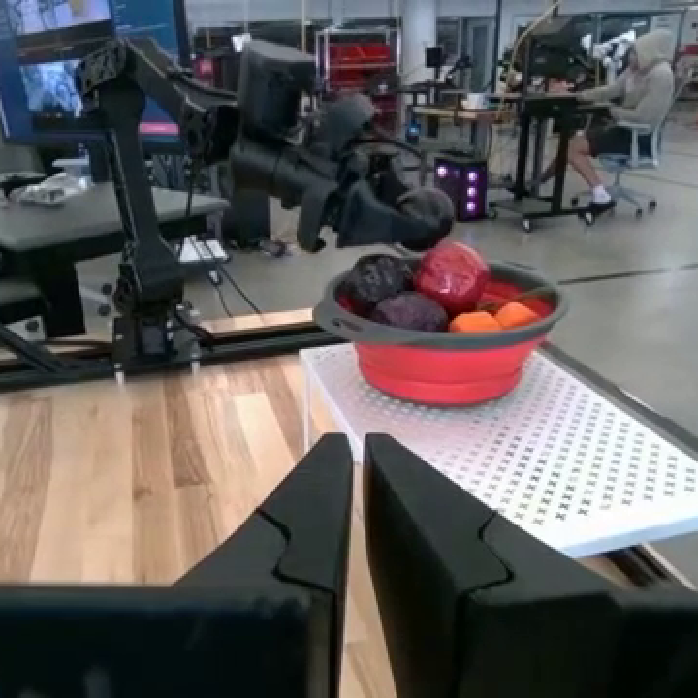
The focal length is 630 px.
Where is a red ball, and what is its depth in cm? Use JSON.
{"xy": [454, 272], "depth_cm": 51.4}
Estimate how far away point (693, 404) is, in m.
2.393
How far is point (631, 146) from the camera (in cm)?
468.1
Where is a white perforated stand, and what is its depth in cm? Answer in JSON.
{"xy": [543, 452], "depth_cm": 45.3}
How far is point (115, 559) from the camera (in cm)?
56.4
